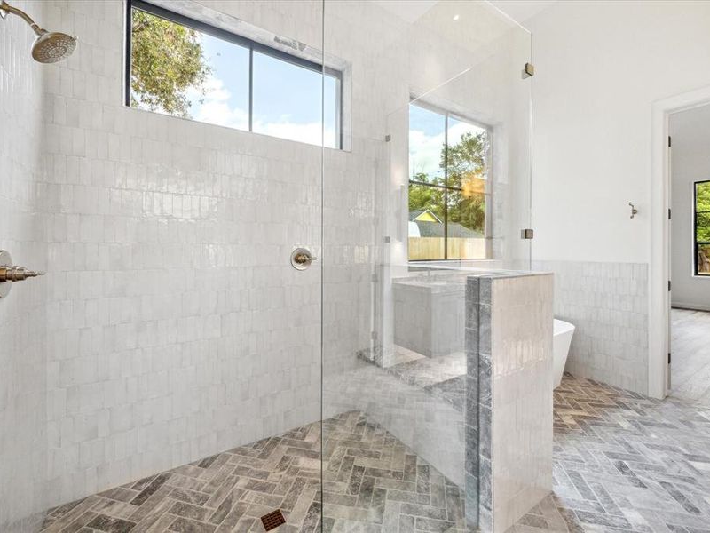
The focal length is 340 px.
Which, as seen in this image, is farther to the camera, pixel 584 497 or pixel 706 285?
pixel 706 285

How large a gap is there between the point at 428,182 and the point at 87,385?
2004mm

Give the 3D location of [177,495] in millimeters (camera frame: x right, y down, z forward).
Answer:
(-897, 1159, 1751)

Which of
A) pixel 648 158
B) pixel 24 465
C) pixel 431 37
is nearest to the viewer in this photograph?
pixel 24 465

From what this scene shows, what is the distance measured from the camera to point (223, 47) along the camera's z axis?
7.23 ft

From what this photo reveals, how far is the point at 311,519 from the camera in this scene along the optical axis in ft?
5.13

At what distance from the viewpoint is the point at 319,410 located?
2424mm

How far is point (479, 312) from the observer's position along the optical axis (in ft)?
4.71

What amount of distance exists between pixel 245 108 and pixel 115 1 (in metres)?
0.77

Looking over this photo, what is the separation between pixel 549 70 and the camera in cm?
346

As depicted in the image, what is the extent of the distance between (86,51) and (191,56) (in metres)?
0.57

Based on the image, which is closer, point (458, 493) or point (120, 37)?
point (458, 493)

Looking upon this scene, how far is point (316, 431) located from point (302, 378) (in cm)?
36

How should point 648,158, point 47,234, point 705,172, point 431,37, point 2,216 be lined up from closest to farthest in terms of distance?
point 2,216, point 47,234, point 431,37, point 648,158, point 705,172

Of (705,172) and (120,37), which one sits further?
(705,172)

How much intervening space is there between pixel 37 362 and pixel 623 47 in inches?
179

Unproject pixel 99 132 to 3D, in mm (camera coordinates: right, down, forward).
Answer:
(-1280, -671, 1733)

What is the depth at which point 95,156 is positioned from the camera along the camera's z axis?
1.72 metres

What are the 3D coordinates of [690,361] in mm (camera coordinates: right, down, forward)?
(3406, 966, 3488)

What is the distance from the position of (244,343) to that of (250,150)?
47.5 inches

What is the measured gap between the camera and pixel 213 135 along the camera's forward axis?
2036mm

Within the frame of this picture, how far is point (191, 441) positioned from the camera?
2.00 meters

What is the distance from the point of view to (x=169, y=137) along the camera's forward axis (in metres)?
1.91
